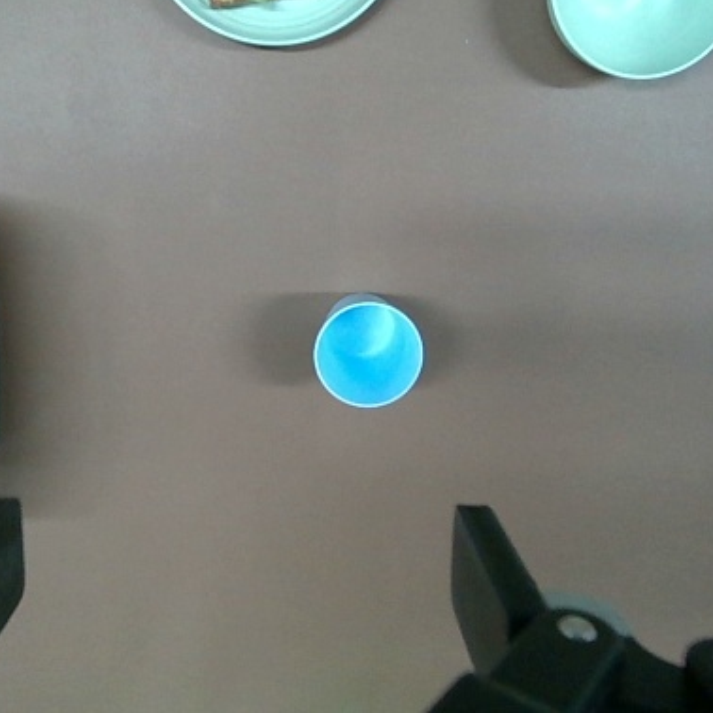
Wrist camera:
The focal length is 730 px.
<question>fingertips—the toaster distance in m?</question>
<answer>I can't see the toaster here.</answer>
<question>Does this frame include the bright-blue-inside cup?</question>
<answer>Yep</answer>
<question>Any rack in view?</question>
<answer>Nope</answer>
